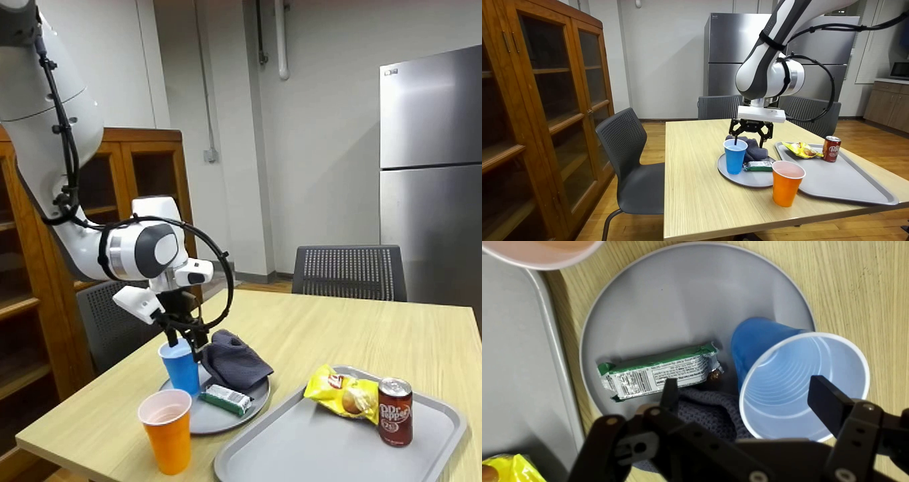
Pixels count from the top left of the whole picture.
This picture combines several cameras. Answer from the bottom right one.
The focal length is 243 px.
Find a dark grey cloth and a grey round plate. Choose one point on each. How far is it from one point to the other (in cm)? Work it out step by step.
Dark grey cloth: at (709, 411), depth ≈ 24.1 cm
Grey round plate: at (682, 291), depth ≈ 25.2 cm
Offset across the image ≈ 12.5 cm
Depth offset = 25.2 - 24.1 = 1.1 cm
Straight-line distance = sqrt(offset across the image^2 + depth offset^2) = sqrt(12.5^2 + 1.1^2) = 12.5 cm
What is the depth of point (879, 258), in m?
0.253
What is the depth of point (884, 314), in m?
0.280
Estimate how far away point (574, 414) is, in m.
0.290
